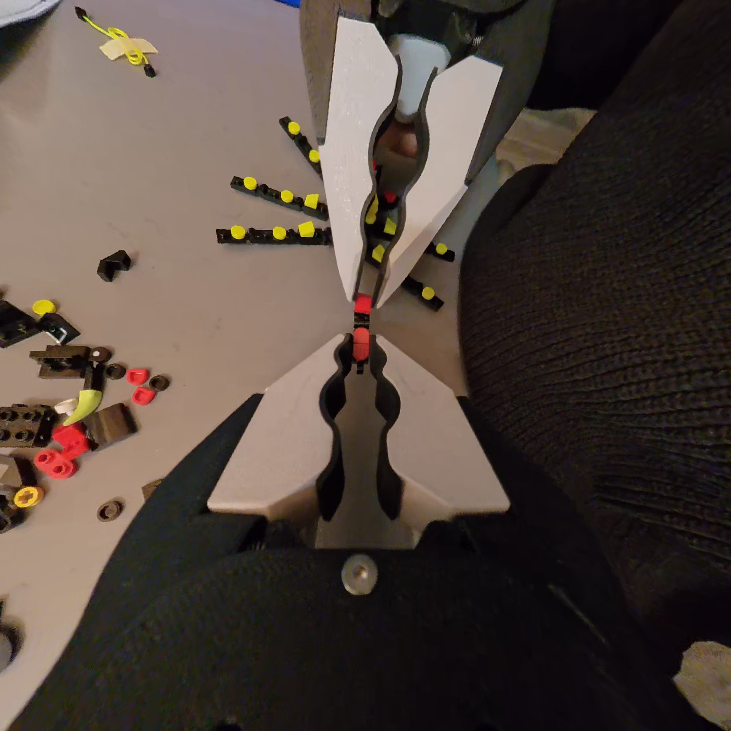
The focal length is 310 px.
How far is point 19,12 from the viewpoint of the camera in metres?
0.21

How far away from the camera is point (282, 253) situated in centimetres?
19.7

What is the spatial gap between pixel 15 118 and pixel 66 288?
125mm

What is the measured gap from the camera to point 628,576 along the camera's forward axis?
15.4cm

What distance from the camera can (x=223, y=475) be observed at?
7.0 centimetres

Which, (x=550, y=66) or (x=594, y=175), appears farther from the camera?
(x=550, y=66)

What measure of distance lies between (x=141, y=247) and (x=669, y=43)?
296mm

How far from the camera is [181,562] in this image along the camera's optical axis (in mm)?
55

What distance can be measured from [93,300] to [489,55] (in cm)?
21.0

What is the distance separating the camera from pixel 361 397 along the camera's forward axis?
0.577 feet

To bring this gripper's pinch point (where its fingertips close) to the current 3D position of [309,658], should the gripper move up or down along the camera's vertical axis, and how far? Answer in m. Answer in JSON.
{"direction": "down", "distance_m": 0.054}

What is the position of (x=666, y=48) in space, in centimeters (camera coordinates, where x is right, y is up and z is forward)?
(15.1, 15.9, 15.4)

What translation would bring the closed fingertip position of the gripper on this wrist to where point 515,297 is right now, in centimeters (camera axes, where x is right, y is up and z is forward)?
(8.3, 2.3, 1.7)

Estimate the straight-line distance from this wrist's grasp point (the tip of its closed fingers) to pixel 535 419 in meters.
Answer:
0.10

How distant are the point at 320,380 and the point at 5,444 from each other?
138mm

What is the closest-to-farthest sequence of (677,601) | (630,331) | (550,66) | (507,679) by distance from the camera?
(507,679), (630,331), (677,601), (550,66)

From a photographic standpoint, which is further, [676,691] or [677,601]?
[677,601]

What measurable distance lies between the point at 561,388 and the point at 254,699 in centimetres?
15.5

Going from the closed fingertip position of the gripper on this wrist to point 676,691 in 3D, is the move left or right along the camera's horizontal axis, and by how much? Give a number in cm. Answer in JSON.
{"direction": "right", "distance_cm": 4.3}

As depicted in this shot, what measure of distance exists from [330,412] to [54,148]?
0.799 ft

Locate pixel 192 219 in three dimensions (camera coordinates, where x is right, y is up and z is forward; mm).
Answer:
(-107, 91, 190)

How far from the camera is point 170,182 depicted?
0.20 meters

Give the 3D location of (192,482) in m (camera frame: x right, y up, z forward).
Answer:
(-0.039, -0.026, 0.069)

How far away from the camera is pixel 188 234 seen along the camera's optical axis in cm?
18.6

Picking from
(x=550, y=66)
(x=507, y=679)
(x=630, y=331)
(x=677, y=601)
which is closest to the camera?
(x=507, y=679)

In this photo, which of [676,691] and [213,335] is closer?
[676,691]

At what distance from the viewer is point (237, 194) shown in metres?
0.20
